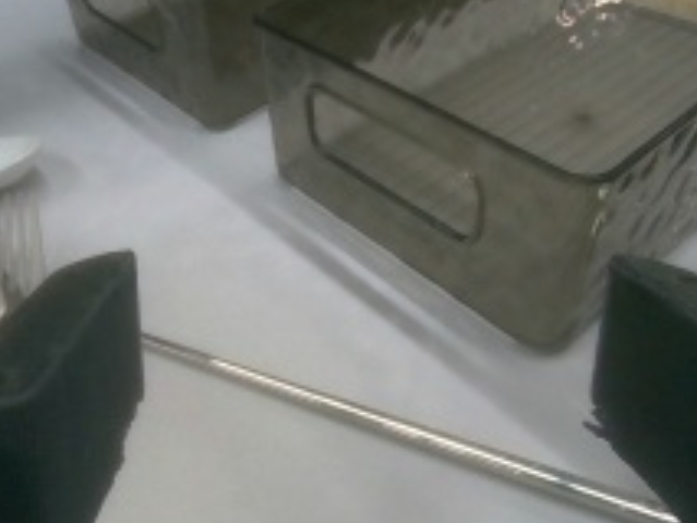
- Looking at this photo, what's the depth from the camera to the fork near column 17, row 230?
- 30.0 centimetres
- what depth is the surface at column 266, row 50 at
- 27.2 centimetres
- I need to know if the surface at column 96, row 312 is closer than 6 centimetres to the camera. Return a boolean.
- false
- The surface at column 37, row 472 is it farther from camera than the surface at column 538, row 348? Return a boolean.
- false
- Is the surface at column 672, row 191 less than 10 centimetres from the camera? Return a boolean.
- false
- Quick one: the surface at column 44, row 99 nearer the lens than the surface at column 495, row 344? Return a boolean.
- false
